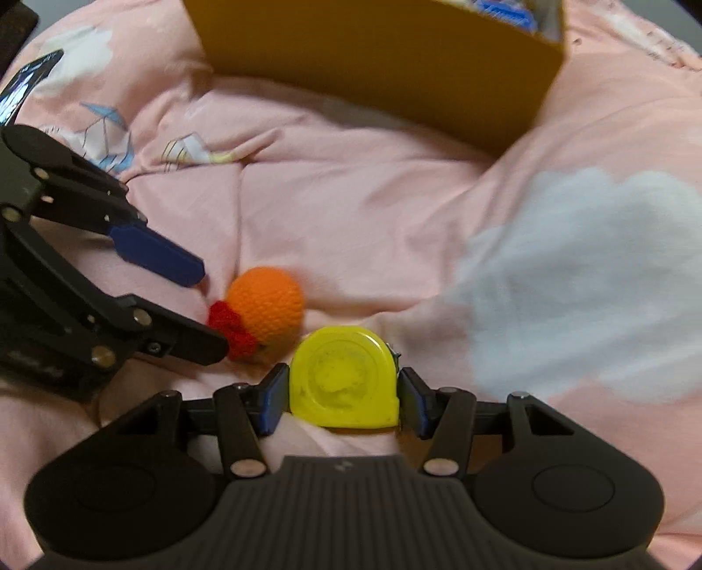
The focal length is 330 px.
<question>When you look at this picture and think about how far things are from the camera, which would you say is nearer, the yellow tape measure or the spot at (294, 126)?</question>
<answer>The yellow tape measure</answer>
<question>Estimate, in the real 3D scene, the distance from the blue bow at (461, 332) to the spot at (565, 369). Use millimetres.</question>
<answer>Not in this picture</answer>
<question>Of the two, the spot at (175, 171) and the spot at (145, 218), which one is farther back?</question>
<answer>The spot at (175, 171)</answer>
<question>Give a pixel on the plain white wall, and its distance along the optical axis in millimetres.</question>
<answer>Plain white wall not found</answer>
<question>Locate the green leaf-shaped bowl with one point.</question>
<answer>No green leaf-shaped bowl visible</answer>
